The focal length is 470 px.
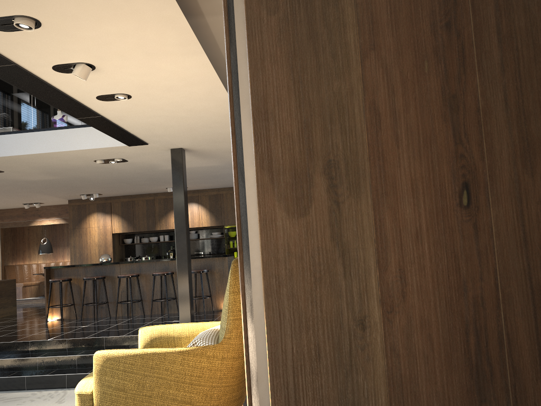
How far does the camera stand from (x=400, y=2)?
4.14 ft

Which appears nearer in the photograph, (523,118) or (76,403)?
(523,118)

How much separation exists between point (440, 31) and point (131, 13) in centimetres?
236

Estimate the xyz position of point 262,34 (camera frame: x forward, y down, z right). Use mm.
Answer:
(1289, -481, -23)

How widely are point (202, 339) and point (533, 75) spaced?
1991 millimetres

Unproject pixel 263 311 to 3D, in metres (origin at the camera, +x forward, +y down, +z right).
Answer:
(1.24, 0.27, -0.02)

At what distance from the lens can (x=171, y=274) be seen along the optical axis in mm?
8581

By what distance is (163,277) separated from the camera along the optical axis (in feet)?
29.3

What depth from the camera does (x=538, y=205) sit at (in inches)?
47.0

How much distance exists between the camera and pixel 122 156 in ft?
24.1

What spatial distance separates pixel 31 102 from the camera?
94.2 feet

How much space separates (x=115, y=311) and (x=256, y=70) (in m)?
8.53

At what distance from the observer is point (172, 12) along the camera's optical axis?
304cm

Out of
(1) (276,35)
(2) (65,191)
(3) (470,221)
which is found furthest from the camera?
(2) (65,191)

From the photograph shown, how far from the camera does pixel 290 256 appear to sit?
1.24 meters

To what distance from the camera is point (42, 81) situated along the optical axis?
4.01 m

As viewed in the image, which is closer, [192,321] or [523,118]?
[523,118]

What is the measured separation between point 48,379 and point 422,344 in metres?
6.32

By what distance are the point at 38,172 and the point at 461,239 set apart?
27.3ft

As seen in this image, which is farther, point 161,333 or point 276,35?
point 161,333

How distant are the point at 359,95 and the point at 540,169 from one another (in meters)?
0.50

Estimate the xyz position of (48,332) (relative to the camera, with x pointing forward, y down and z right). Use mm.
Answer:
(7509, 1976, -3553)

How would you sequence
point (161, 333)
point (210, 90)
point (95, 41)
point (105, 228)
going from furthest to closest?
point (105, 228)
point (210, 90)
point (95, 41)
point (161, 333)
